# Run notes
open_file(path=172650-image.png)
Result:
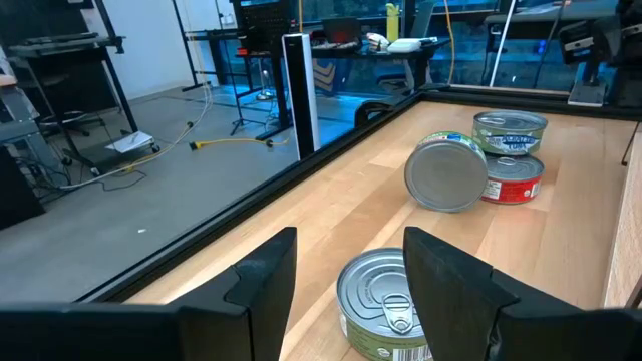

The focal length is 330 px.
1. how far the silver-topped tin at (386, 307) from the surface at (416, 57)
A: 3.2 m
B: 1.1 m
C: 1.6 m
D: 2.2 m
D: 2.2 m
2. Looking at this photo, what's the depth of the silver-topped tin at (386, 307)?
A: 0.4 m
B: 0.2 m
B: 0.2 m
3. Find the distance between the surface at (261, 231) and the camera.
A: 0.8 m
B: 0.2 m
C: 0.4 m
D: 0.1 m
C: 0.4 m
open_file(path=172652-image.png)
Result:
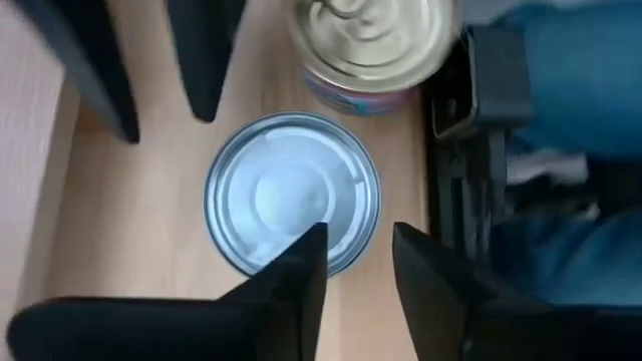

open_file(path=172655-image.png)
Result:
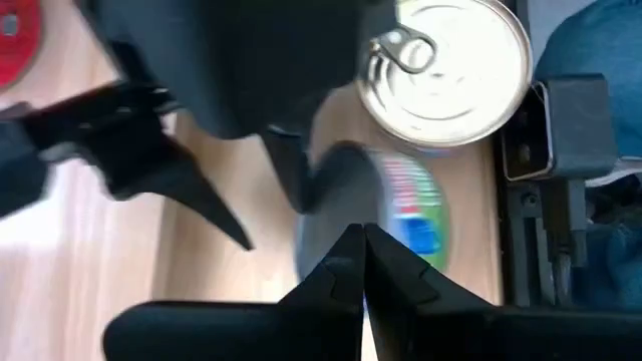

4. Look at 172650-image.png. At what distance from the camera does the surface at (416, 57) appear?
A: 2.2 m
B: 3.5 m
A: 2.2 m
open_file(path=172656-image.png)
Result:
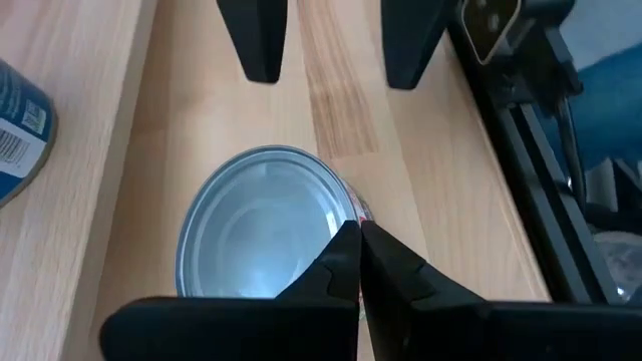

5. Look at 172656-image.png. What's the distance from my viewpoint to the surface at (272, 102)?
0.2 m.
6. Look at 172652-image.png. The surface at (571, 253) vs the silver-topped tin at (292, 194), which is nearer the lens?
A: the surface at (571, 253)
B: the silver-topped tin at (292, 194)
B: the silver-topped tin at (292, 194)
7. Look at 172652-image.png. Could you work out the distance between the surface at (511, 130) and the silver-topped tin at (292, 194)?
0.1 m.
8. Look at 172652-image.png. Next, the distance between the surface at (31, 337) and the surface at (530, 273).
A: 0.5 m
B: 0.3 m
A: 0.5 m
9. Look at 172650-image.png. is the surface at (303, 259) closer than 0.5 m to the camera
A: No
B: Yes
B: Yes
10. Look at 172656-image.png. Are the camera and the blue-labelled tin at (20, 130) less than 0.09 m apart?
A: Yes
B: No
B: No
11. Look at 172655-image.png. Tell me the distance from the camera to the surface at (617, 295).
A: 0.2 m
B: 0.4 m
B: 0.4 m
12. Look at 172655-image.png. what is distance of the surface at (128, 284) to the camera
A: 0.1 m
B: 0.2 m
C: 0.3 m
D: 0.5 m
B: 0.2 m
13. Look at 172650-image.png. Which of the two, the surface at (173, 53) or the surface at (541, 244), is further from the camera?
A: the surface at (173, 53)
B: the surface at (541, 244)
A: the surface at (173, 53)
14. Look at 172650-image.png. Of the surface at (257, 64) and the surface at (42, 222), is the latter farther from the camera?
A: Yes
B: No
B: No
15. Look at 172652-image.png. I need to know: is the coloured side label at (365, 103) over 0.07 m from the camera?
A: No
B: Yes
B: Yes
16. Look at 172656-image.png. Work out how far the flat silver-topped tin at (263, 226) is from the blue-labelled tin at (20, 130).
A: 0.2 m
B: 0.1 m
B: 0.1 m
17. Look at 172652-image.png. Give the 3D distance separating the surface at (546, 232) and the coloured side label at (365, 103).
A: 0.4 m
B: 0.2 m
A: 0.4 m
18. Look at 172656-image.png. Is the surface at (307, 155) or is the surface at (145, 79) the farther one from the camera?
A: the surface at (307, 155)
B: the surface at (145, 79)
B: the surface at (145, 79)
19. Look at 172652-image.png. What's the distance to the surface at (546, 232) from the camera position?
0.4 m.
